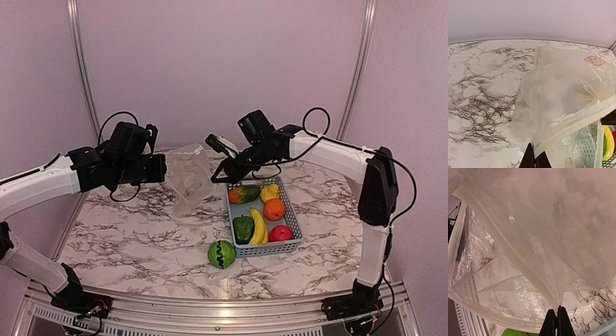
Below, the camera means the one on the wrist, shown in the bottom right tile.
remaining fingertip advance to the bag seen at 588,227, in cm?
Still 22.8 cm.
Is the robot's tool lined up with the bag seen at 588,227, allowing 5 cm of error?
no
